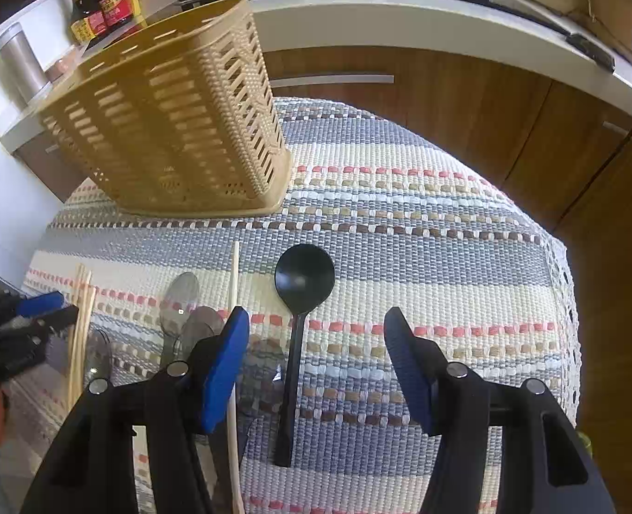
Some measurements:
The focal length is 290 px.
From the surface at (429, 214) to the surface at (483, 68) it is 8.8 inches.
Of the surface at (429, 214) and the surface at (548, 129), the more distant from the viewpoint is the surface at (548, 129).
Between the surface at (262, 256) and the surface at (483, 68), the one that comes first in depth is the surface at (262, 256).
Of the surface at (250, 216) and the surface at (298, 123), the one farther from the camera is the surface at (298, 123).
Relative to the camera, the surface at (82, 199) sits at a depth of 10.6 inches.
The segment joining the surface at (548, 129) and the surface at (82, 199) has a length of 26.2 inches.
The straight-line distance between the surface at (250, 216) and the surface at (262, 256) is 1.4 inches.
